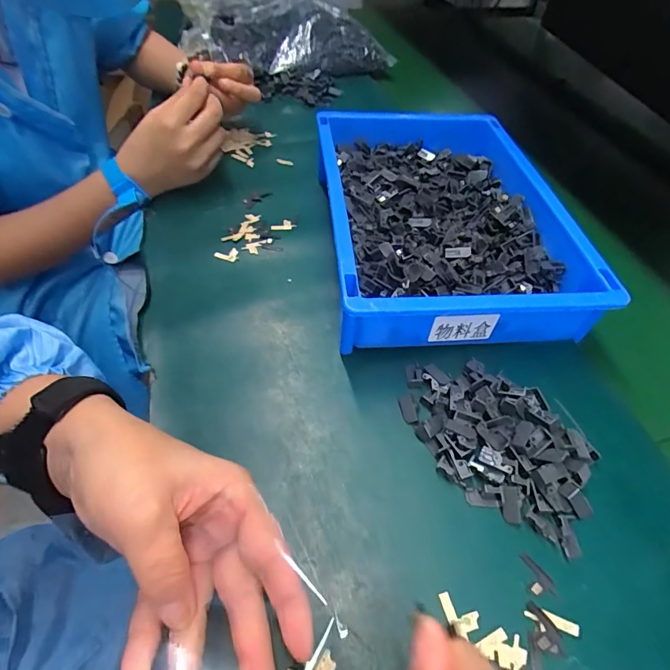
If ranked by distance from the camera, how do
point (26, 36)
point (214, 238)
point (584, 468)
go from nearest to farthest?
point (584, 468), point (214, 238), point (26, 36)

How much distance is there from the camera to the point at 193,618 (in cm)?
18.4

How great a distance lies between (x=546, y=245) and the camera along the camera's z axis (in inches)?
15.03

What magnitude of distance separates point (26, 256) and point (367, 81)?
587mm

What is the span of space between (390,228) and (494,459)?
21.9 centimetres

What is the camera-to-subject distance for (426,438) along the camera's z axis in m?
0.296

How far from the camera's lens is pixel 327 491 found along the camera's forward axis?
27.7 centimetres

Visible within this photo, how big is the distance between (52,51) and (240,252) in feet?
1.244

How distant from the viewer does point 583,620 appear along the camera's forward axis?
23.1 cm

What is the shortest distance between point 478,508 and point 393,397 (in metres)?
0.094

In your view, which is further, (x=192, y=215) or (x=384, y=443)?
(x=192, y=215)

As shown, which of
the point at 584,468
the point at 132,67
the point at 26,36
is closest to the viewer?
the point at 584,468

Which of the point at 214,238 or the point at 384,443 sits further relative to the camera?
the point at 214,238

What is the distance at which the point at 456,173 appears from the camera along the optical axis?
1.554 feet

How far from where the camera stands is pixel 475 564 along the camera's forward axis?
25.0cm

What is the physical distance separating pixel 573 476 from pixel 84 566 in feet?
1.239

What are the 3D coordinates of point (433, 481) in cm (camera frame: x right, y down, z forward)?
(6.5, 9.6, 27.9)

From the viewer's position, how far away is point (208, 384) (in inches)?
12.99

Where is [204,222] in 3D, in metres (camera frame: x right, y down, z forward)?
(-0.142, -0.122, 0.462)

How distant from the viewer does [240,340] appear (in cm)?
36.0

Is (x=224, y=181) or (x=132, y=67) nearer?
(x=224, y=181)

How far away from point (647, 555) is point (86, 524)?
30.9 cm

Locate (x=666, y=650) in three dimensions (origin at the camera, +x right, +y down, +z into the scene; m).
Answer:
(0.173, 0.165, 0.222)
